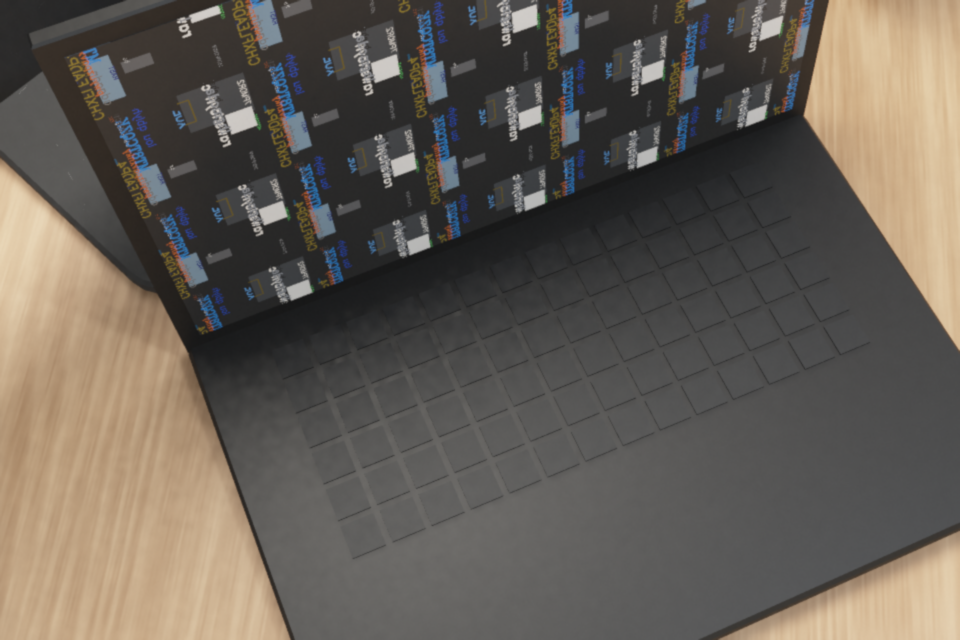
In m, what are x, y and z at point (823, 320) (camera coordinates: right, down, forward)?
(0.165, 0.000, 0.616)

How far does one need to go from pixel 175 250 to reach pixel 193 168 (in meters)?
0.050

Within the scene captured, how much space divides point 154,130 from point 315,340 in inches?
6.06

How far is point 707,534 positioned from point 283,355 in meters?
0.215

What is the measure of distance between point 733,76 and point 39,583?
0.401 m

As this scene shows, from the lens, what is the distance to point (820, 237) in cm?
63.7

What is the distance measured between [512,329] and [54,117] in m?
0.275

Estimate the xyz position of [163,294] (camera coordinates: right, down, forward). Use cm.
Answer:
(-14.3, -1.1, 57.9)

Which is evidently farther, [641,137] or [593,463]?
[641,137]

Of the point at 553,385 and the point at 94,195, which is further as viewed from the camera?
the point at 94,195

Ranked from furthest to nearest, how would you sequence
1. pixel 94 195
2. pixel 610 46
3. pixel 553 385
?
pixel 94 195 > pixel 553 385 > pixel 610 46

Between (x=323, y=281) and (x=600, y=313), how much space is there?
13.4 centimetres

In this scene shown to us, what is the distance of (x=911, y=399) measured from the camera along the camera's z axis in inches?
23.52

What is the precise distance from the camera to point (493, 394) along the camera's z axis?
0.603 metres

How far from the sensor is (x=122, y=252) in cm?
64.6

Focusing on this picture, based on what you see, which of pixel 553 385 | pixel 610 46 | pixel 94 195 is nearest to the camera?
pixel 610 46

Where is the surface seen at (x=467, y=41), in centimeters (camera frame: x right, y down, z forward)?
(-0.5, -11.4, 52.7)

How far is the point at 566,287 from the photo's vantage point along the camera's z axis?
627 millimetres

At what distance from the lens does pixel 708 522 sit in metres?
0.574

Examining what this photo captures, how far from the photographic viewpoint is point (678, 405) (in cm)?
59.8

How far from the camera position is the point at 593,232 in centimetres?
64.2

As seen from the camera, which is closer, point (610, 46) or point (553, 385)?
point (610, 46)

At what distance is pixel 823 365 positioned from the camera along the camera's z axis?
0.606m
